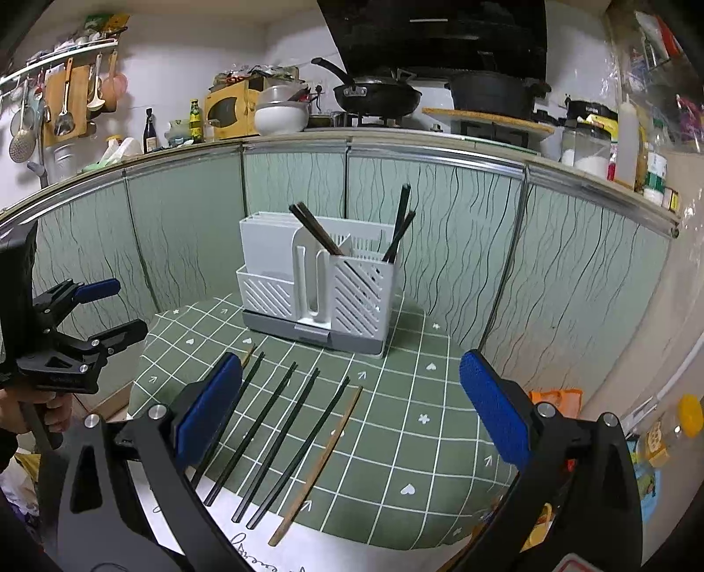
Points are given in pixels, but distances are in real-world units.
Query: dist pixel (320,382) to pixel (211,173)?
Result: 79.2 cm
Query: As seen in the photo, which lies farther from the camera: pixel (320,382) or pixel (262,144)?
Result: pixel (262,144)
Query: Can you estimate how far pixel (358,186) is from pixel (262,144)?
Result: 39.5 cm
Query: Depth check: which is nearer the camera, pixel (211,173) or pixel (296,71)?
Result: pixel (211,173)
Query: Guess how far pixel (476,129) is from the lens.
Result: 71.3 cm
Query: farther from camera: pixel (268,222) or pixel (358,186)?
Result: pixel (358,186)
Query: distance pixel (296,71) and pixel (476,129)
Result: 109.2 cm
